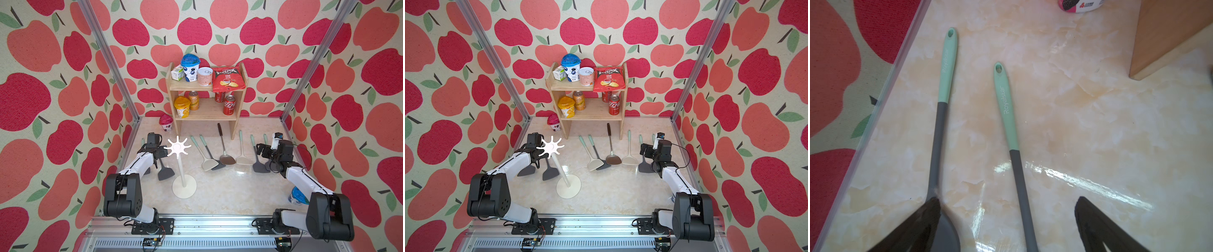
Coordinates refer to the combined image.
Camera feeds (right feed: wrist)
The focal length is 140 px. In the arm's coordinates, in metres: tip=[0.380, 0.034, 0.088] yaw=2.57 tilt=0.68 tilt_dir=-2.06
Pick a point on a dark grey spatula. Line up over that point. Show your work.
Dark grey spatula: pixel (1009, 113)
Going straight down, the gripper lands at: (1013, 182)
Offset right in the image ≈ -0.004 m
Offset up in the image ≈ 0.076 m
Image right, in the arm's axes = (cos(yaw), sin(yaw)) = (cos(2.57), sin(2.57)) = (-0.841, 0.541)
Image up, in the arm's axes = (-sin(yaw), cos(yaw)) = (-0.541, -0.841)
Move = offset right × image right + offset up × image up = -0.004 × (-0.841, 0.541) + 0.076 × (-0.541, -0.841) = (-0.038, -0.066) m
New position = tip + move = (0.380, 0.034) + (-0.038, -0.066) = (0.342, -0.032) m
Distance to move = √((-0.038)² + (-0.066)²) = 0.076 m
Already lined up (within 0.02 m)? 0.076 ≥ 0.02, so no
